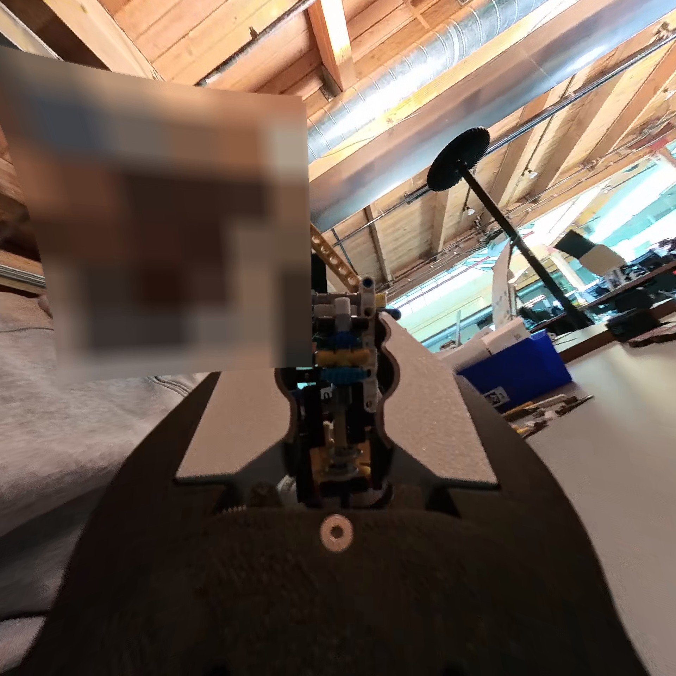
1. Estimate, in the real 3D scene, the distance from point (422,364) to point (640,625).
5.4 in
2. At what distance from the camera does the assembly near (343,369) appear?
5.4 in
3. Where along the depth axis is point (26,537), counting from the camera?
6.1 in
